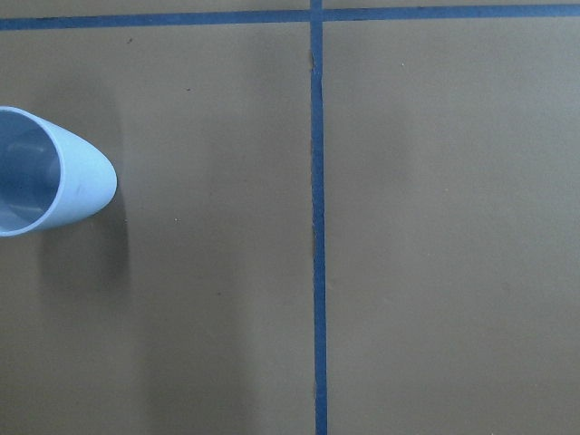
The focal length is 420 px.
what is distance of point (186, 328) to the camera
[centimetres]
Maybe 36.1 centimetres.
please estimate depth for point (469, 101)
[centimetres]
Close to 35.5 centimetres.
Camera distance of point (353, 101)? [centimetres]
Its depth is about 35.7 centimetres.
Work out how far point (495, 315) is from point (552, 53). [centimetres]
About 22.8 centimetres apart.
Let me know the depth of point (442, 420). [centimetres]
36.1 centimetres, roughly.
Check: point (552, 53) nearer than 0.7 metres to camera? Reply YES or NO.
YES
